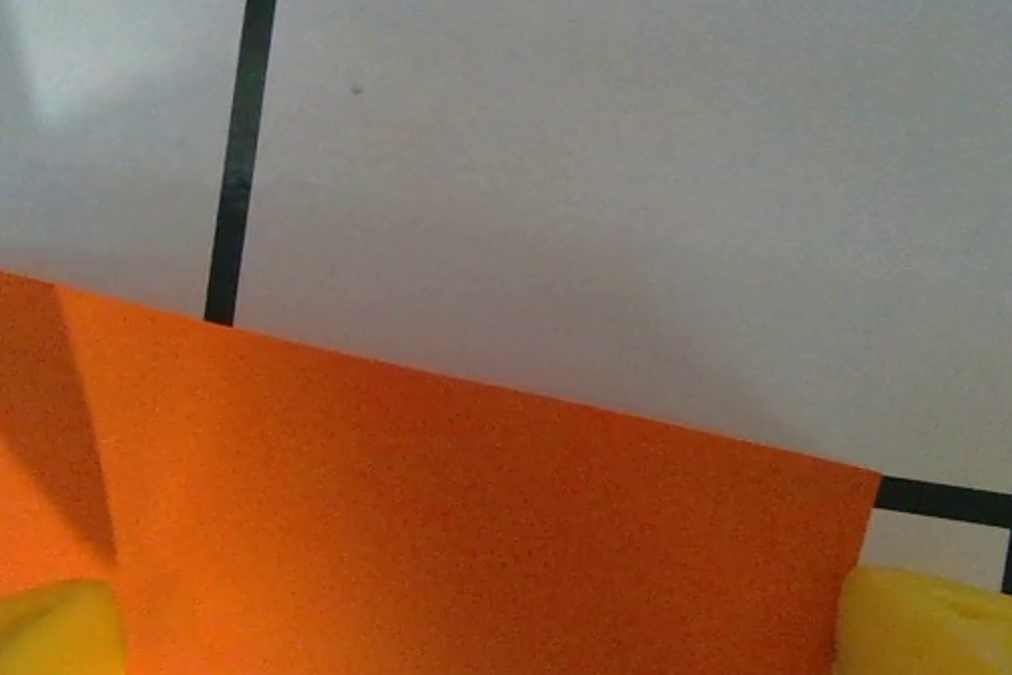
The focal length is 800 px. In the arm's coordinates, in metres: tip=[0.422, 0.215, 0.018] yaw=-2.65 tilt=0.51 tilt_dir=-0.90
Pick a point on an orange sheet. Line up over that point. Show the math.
Orange sheet: at (400, 583)
Spot straight below the gripper: (476, 606)
Gap right in the image: about -0.009 m
Gap up in the image: about 0.002 m
Image right, in the arm's axes = (cos(yaw), sin(yaw)) = (cos(-2.65), sin(-2.65)) = (-0.882, -0.472)
Image up, in the arm's axes = (-sin(yaw), cos(yaw)) = (0.472, -0.882)
Move = gap right * image right + gap up * image up = -0.009 * (-0.882, -0.472) + 0.002 * (0.472, -0.882) = (0.009, 0.002) m
Goal = tip + move = (0.422, 0.215) + (0.009, 0.002) = (0.431, 0.217) m
Distance to move = sqrt(0.009^2 + 0.002^2) = 0.009 m
Lined up already (within 0.02 m)? 0.009 < 0.02, so yes
